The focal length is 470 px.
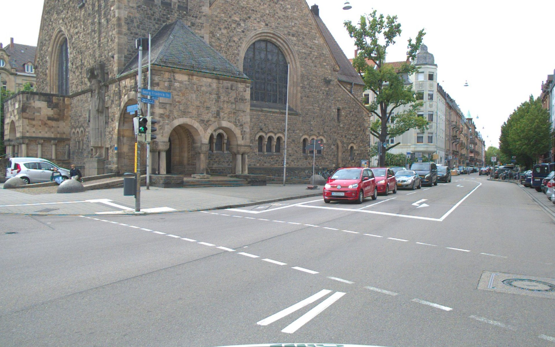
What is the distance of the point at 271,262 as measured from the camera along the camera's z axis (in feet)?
24.4

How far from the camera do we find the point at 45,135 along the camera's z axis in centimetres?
3790

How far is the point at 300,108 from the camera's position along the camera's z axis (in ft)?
145

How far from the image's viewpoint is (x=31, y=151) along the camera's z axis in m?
37.6

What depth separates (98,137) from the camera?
33134 millimetres

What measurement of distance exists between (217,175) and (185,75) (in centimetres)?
907

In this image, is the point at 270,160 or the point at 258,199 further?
the point at 270,160

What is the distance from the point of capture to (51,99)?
38035 mm

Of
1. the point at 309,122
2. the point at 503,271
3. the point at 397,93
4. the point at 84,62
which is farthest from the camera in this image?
the point at 397,93

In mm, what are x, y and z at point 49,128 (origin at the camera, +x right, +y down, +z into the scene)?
(-18928, -3260, 38022)

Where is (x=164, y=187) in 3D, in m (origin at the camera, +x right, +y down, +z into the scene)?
(-6.46, 0.90, 25.74)

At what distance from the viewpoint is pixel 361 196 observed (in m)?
19.5

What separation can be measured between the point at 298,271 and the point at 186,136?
28919 mm

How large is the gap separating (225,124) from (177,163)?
21.0ft

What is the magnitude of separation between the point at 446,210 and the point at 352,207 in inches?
132

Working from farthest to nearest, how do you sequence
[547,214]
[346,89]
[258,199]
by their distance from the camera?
[346,89], [258,199], [547,214]

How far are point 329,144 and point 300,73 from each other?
7.46 meters

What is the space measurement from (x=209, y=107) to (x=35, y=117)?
56.0 ft

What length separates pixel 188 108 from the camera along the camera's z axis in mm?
28497

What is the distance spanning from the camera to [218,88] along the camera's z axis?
30.0 metres

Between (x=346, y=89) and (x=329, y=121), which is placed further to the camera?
(x=346, y=89)

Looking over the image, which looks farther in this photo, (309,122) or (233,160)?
(309,122)

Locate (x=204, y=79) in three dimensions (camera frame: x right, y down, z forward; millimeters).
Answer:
(-4870, -5425, 29248)
